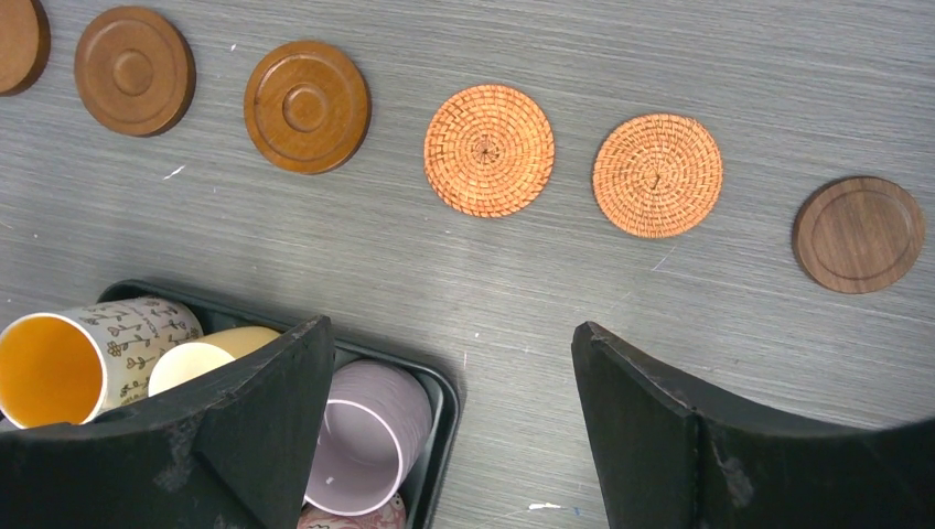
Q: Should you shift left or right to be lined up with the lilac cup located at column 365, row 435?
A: Left
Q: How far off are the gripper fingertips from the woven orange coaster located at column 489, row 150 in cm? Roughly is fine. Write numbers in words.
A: Twenty-seven centimetres
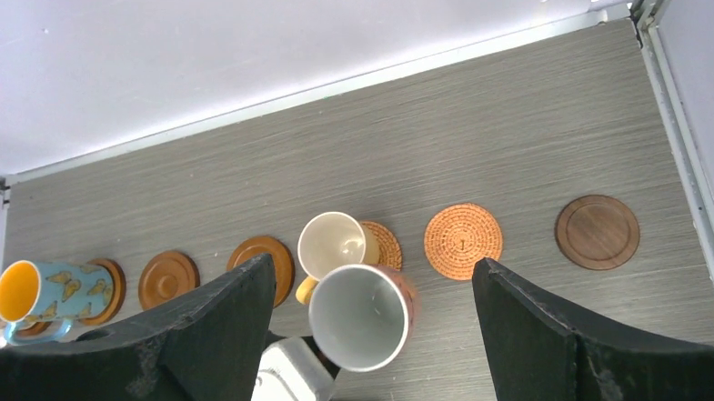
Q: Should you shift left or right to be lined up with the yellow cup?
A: Left
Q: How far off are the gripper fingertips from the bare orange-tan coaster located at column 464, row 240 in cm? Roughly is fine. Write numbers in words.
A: Thirty-seven centimetres
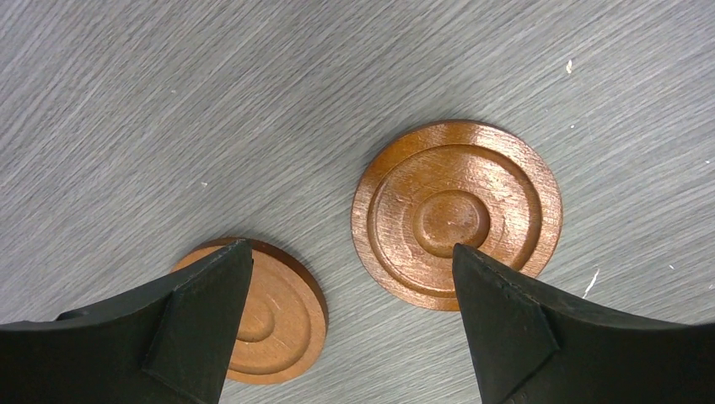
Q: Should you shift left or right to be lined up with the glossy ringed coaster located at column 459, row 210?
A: Right
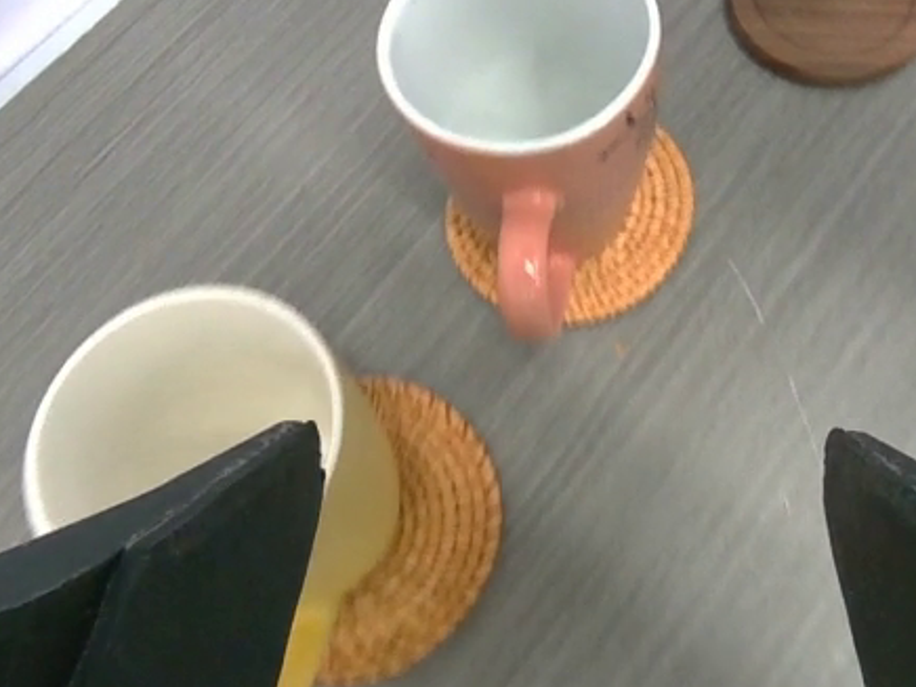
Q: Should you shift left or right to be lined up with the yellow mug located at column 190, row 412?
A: Left
